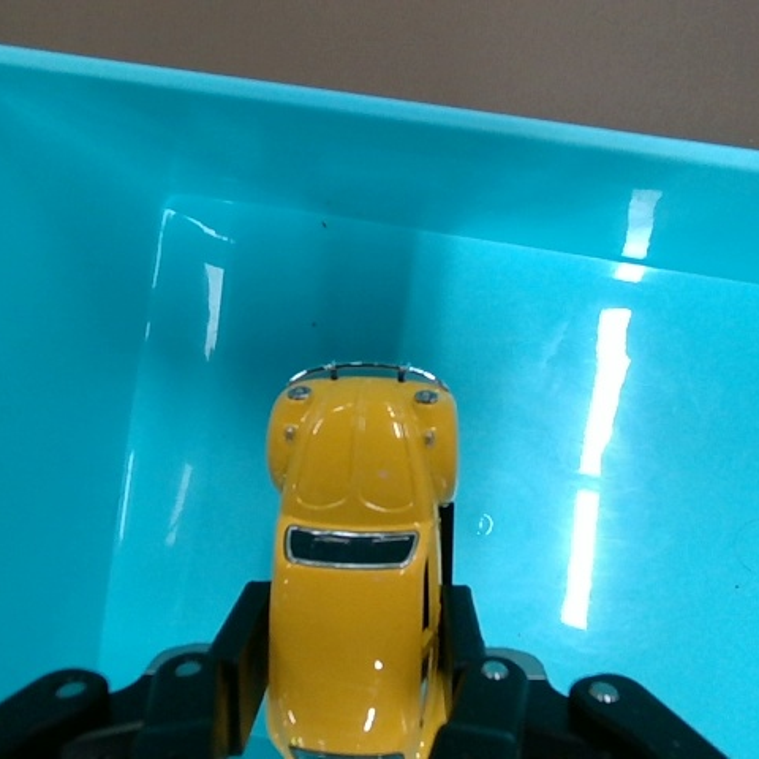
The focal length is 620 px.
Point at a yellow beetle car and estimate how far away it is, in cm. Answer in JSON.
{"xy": [361, 434], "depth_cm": 14.0}
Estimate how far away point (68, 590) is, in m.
0.23
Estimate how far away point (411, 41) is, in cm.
22.7
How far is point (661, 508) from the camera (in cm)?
23.3
